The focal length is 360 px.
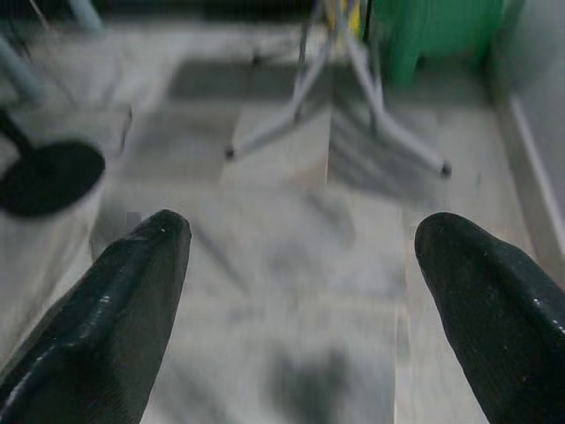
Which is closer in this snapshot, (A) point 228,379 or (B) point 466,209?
(A) point 228,379

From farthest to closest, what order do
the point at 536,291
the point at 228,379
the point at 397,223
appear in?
the point at 397,223, the point at 228,379, the point at 536,291

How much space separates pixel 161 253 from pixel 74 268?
0.91 metres

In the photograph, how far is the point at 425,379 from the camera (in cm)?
68.4

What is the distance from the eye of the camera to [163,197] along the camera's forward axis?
96.1cm

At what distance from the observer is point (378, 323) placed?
2.452 feet

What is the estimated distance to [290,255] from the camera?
84.6 cm

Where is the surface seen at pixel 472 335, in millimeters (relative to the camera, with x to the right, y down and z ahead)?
(40, 27, 75)

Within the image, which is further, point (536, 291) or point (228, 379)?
point (228, 379)

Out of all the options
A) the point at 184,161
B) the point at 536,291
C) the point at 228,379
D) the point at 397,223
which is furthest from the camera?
the point at 184,161

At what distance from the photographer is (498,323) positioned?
0.07 m

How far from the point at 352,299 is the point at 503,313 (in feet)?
2.45

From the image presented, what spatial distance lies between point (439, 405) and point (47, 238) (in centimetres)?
95.8

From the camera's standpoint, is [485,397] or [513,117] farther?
[513,117]

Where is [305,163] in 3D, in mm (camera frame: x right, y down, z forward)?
(68, -122, 1002)

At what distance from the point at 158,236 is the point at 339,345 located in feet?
2.35

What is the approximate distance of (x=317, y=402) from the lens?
2.200ft

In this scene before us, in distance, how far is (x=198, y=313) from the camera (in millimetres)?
778

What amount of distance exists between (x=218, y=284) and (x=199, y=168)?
1.176 ft

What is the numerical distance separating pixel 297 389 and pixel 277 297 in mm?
188

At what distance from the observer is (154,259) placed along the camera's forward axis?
0.241 feet

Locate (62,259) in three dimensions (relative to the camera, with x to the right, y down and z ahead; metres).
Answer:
(-0.530, 0.125, 0.869)

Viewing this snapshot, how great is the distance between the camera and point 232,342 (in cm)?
73.9
